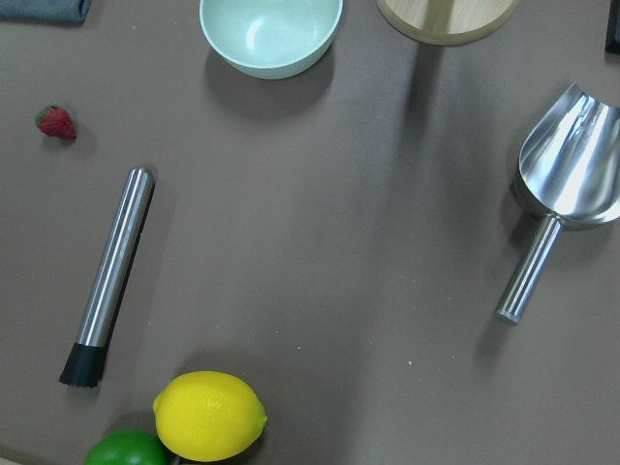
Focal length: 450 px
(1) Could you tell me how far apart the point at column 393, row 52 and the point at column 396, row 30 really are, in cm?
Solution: about 2.6 cm
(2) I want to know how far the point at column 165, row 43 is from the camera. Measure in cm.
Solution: about 48.1 cm
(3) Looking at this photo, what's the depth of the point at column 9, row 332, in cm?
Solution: about 42.8 cm
